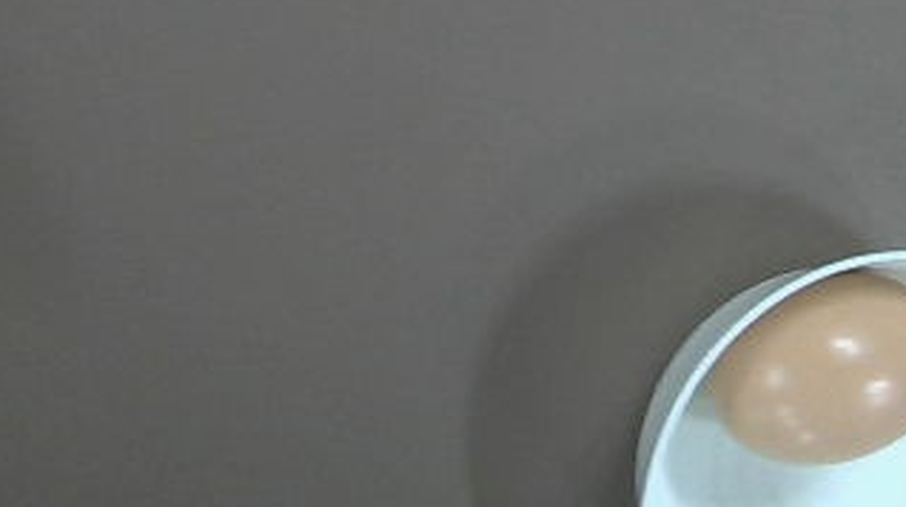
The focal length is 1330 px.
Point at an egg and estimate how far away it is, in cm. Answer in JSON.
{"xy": [836, 371], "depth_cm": 30.1}
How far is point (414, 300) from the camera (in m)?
0.318
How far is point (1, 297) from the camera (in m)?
0.298
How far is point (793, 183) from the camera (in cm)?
33.9
